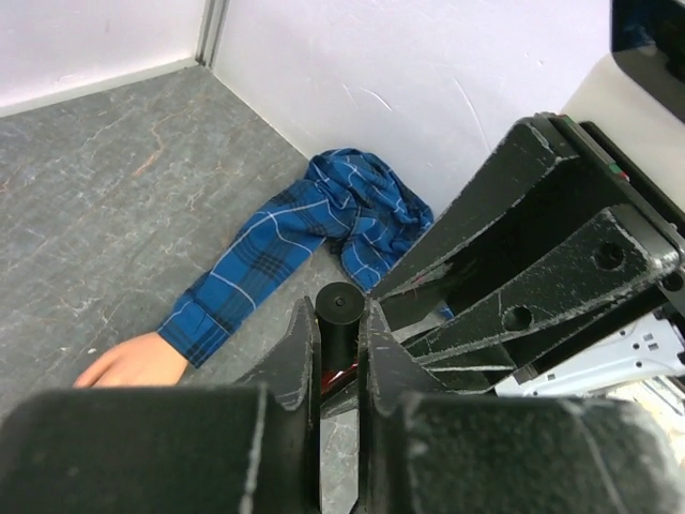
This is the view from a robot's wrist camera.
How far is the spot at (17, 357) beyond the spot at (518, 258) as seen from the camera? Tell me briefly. Around 11.0 inches, I think.
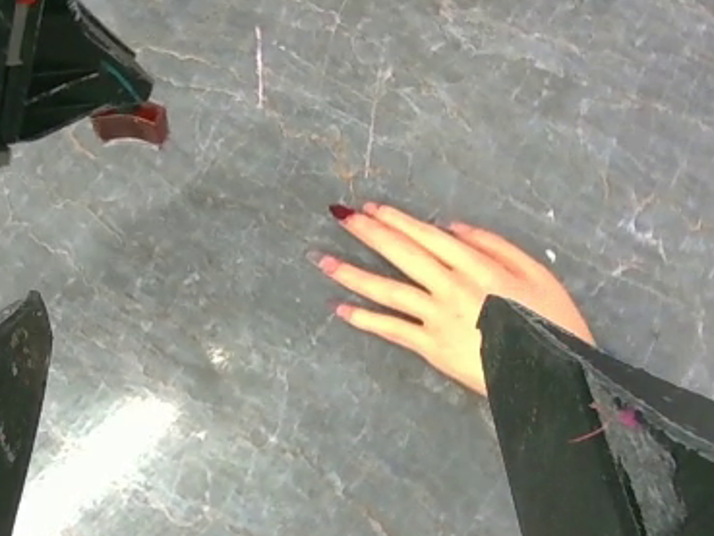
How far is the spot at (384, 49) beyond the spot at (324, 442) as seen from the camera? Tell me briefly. Around 3.3 inches, I think.
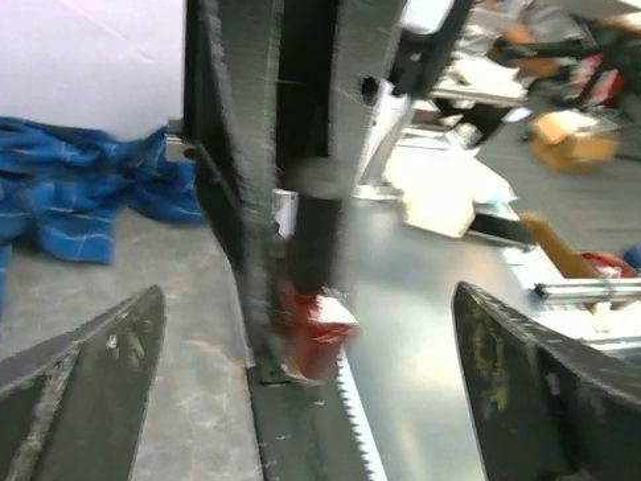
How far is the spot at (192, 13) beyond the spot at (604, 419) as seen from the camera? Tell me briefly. Around 4.0 inches, I think.
